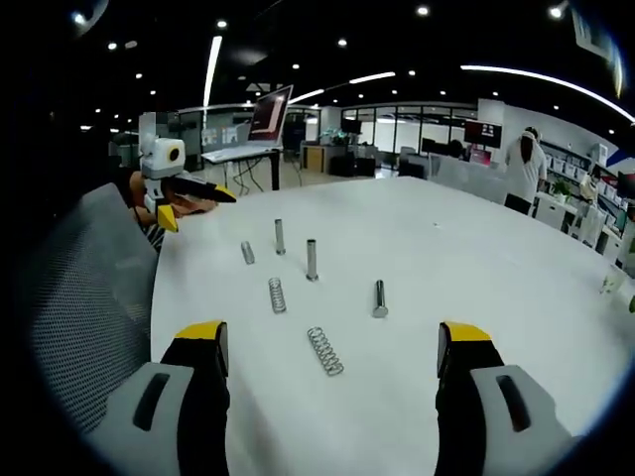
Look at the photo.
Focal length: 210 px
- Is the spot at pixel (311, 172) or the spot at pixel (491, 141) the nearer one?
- The spot at pixel (491, 141).
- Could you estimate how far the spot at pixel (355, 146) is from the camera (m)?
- Roughly 5.08 m.
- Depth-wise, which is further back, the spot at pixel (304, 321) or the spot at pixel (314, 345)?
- The spot at pixel (304, 321).
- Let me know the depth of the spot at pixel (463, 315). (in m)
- Roughly 0.21 m.
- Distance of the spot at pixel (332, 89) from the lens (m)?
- Roughly 4.90 m.
